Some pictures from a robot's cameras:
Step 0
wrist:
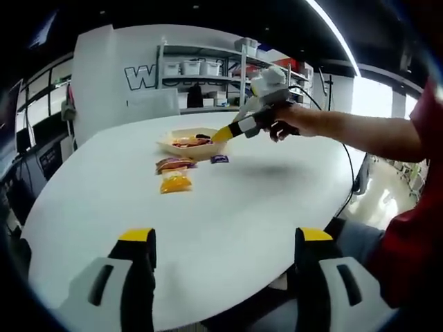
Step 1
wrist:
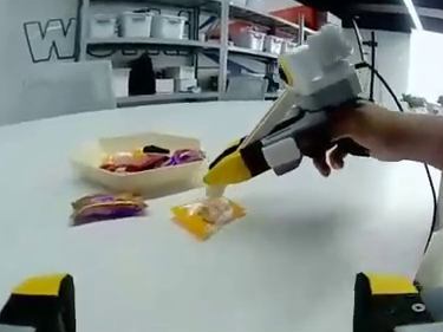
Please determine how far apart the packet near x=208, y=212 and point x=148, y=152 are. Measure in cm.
21.0 cm
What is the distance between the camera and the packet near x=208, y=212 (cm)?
26.0 cm
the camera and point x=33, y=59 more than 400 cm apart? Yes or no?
no
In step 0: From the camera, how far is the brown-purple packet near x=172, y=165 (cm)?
29.0 cm
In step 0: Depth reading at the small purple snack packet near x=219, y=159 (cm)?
35.5 cm
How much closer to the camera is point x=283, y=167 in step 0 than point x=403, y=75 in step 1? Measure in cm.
355.4 cm
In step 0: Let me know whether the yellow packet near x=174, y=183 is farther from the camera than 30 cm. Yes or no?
no
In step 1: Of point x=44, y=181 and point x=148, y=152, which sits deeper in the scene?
point x=148, y=152
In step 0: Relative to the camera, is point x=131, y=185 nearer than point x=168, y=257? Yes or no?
no
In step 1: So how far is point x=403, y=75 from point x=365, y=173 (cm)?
525.3 cm
